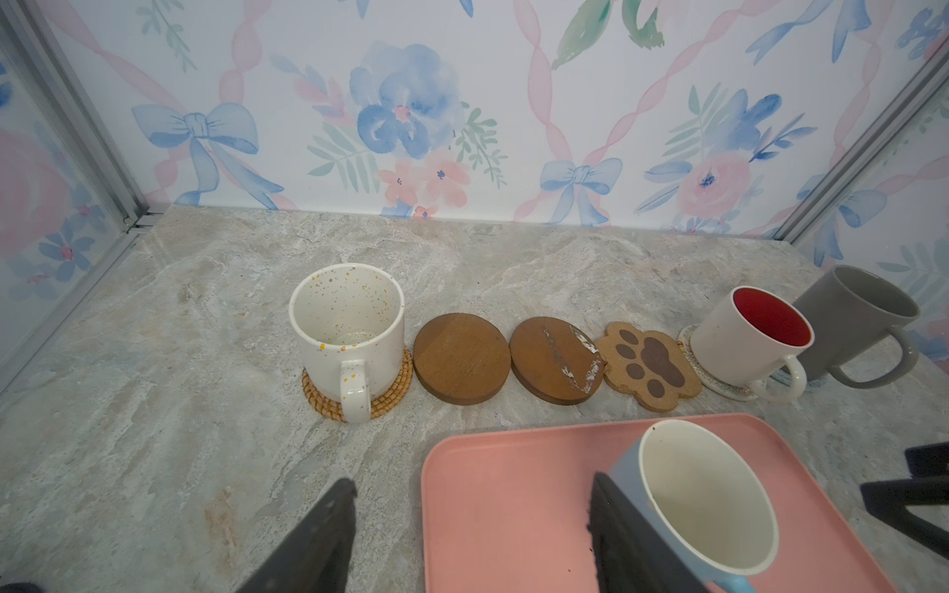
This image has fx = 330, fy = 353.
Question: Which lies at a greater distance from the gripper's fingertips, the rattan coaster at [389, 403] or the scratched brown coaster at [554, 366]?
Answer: scratched brown coaster

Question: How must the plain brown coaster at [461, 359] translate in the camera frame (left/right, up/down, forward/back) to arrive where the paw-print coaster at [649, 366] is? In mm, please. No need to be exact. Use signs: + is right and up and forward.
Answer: 224, -15, 41

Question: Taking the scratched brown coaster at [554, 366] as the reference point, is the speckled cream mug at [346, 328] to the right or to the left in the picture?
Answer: left

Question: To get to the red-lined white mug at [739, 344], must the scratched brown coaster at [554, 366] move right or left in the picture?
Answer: right

